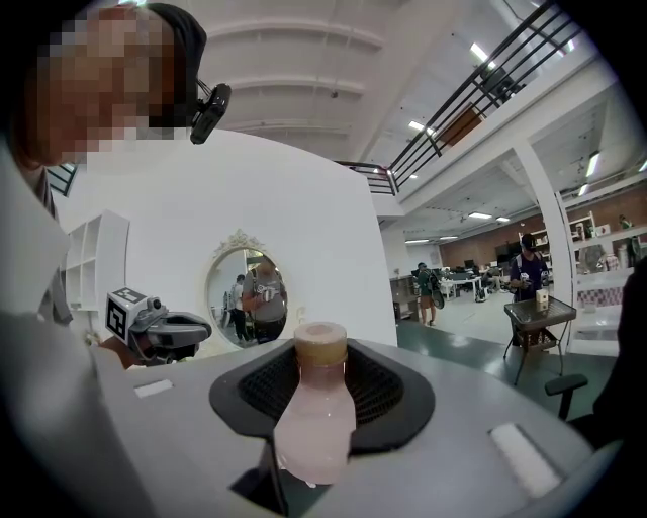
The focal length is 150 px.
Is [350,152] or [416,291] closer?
[416,291]

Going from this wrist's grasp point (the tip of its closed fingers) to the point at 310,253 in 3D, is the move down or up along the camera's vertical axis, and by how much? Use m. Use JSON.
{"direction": "up", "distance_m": 0.109}

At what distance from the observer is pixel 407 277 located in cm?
416.0

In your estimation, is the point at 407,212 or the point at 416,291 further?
the point at 416,291

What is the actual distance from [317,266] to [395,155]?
616.6 cm

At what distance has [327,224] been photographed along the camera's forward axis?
96.6cm

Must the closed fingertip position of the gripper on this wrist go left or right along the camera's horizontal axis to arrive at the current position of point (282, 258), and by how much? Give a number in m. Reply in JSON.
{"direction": "left", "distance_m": 0.227}

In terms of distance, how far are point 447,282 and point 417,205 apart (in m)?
3.385

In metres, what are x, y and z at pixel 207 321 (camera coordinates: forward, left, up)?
(0.709, 0.649, -0.328)

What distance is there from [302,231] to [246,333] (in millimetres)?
688

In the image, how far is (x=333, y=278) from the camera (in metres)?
0.918

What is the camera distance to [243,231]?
2.680 ft

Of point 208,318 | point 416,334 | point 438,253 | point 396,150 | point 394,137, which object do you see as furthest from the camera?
point 438,253

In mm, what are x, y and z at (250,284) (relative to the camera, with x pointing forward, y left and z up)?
(809, 412, -124)

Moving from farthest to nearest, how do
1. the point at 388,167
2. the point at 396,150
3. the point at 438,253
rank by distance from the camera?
the point at 438,253
the point at 396,150
the point at 388,167

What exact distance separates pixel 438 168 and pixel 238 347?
10.898ft

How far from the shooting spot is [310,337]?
93 millimetres

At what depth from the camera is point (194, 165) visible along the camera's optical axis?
2.614ft

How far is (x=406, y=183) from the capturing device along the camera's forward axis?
2741mm

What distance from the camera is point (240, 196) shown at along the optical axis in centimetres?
84.9

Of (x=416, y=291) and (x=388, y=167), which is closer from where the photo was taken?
(x=388, y=167)

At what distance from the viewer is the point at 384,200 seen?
3018mm

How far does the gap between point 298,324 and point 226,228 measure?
694 millimetres

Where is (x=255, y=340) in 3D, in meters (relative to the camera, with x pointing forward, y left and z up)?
(0.778, 0.389, -0.443)

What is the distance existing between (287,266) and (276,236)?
192 mm

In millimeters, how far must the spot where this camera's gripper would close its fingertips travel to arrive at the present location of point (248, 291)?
819

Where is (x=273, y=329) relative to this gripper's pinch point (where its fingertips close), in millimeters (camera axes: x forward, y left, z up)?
(696, 275, -322)
